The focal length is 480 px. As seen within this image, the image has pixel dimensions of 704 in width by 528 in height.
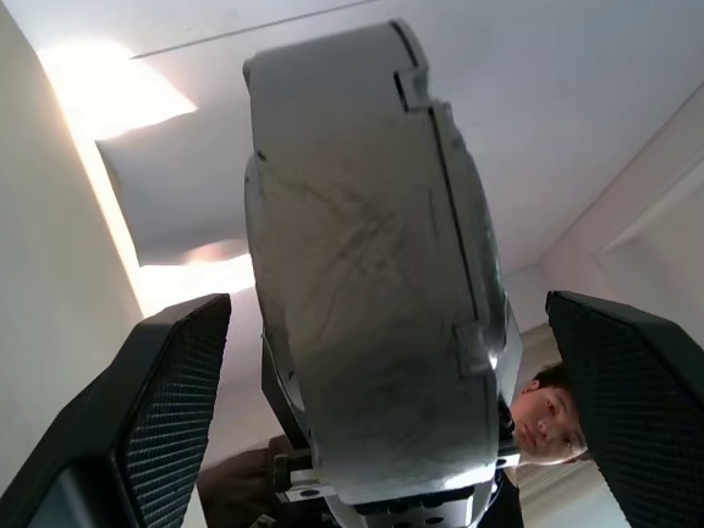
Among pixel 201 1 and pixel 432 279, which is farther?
pixel 201 1

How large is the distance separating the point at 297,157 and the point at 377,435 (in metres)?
0.051

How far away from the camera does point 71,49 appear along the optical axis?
72.9 centimetres

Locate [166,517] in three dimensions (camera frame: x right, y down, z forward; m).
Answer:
(-0.028, 0.038, 0.071)

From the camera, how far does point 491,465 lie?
94 mm

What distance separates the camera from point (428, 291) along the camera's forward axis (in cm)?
7.8

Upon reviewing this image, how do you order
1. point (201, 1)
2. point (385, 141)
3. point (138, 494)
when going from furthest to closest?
point (201, 1) > point (385, 141) > point (138, 494)

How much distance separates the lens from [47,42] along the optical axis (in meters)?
0.708

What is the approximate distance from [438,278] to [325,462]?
0.039 m

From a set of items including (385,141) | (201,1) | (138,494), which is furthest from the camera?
(201,1)

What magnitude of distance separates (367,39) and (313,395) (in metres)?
0.072

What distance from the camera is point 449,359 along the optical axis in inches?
3.16

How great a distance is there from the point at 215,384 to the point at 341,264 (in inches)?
1.56

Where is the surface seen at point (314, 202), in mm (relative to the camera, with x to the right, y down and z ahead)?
(-6, -11, 82)

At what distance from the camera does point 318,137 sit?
8.6cm

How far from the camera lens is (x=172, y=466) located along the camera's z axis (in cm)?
7.4

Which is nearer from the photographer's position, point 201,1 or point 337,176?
point 337,176

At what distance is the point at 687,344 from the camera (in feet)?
0.242

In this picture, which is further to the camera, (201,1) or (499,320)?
(201,1)

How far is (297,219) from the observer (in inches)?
3.24

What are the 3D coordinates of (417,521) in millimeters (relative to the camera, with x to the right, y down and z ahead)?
(18, 69, 131)

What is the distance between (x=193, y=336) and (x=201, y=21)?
80.9 centimetres

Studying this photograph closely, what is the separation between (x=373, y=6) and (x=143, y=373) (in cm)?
84.6
